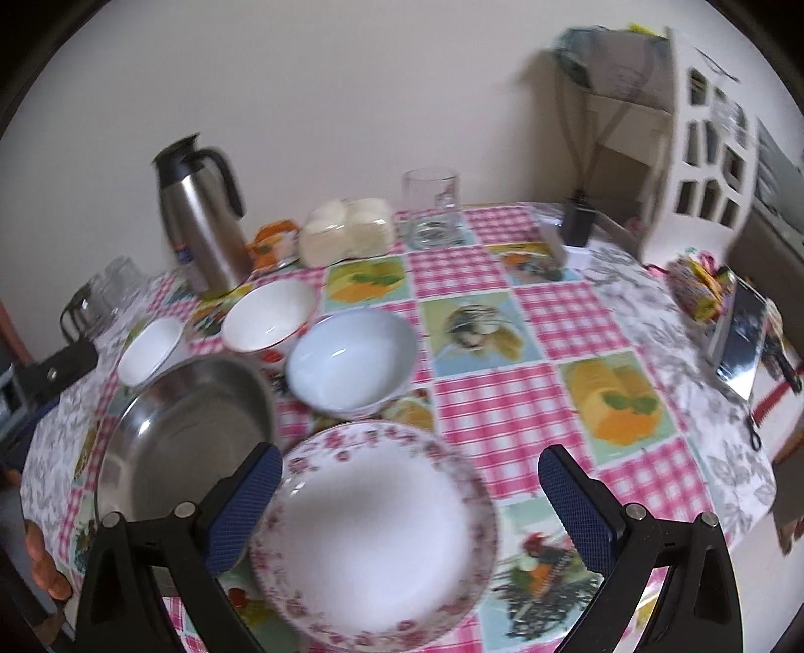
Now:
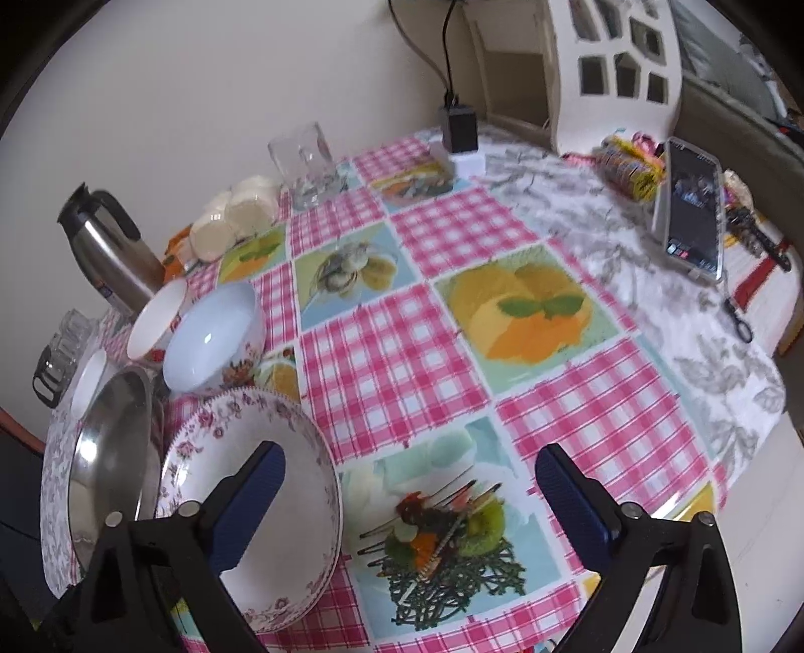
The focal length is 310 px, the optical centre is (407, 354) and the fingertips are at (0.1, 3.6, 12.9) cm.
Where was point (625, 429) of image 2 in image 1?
[673, 501]
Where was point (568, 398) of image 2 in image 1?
[642, 474]
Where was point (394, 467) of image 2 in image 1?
[524, 512]
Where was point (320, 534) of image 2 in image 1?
[457, 562]
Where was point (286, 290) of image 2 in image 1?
[414, 330]
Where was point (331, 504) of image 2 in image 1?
[477, 538]
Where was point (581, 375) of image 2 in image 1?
[651, 459]
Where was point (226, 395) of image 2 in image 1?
[368, 423]
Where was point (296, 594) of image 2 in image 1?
[425, 616]
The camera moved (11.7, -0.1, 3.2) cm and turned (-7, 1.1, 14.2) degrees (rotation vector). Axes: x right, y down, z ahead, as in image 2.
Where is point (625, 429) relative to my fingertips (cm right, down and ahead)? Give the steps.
Same point in image 1: (673, 501)
Lens distortion: too large to triangulate
Depth by eye ≈ 15.8 cm
Right of the camera ≈ 13.9 cm
Down from the camera ≈ 4.8 cm
From the fingertips = (right, down, depth) − fingertips = (13.9, 4.8, 15.8) − (0.1, 3.6, 12.9) = (13.8, 1.2, 2.9) cm
Between the fingers? no
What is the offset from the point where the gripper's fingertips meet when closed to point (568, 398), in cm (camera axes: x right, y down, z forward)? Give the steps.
Same point in image 1: (642, 474)
Lens distortion: too large to triangulate
Depth by eye ≈ 18.1 cm
Right of the camera ≈ 10.5 cm
Down from the camera ≈ 2.9 cm
From the fingertips = (right, down, depth) − fingertips = (10.5, 2.9, 18.1) − (0.1, 3.6, 12.9) = (10.4, -0.7, 5.2) cm
Between the fingers? no
